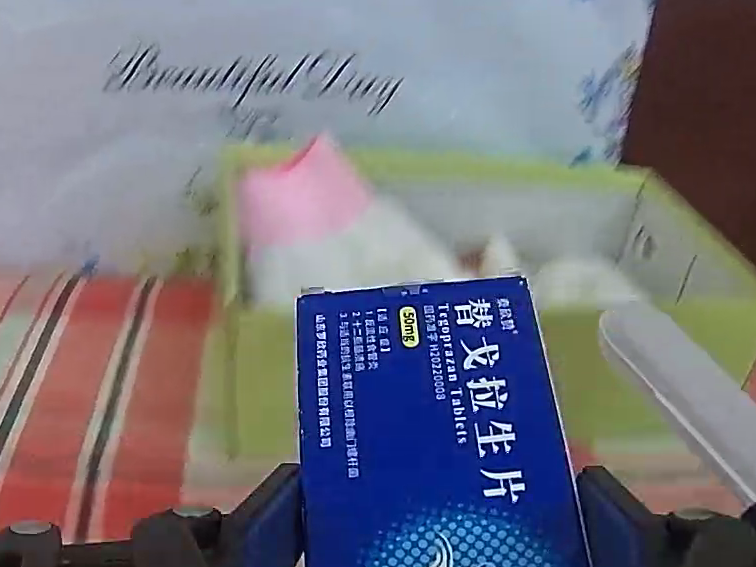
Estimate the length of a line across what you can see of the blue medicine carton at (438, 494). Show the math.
Real size: about 5.2 cm
Endpoints: (304, 503), (573, 485)
Apparent size = sqrt((573 - 304)^2 + (503 - 485)^2) = 270 px
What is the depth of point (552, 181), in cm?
46.9
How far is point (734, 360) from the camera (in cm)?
37.7
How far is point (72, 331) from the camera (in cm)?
37.9
